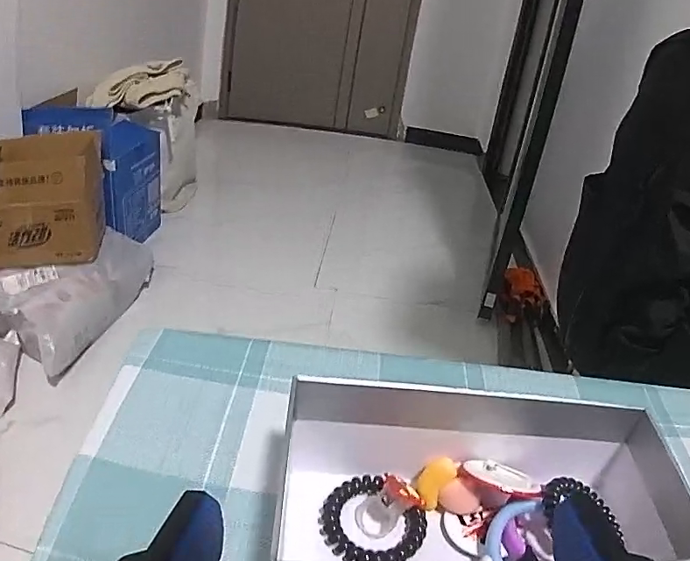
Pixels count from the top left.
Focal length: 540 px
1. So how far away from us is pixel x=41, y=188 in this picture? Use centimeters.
~88.6 cm.
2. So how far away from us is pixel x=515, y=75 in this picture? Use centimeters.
~202.4 cm.
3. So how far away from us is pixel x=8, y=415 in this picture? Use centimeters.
~78.1 cm.
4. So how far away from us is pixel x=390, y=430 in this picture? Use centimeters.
~24.4 cm.
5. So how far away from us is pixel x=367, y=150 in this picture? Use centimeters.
~229.5 cm.
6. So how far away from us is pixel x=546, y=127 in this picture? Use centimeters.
~94.9 cm.
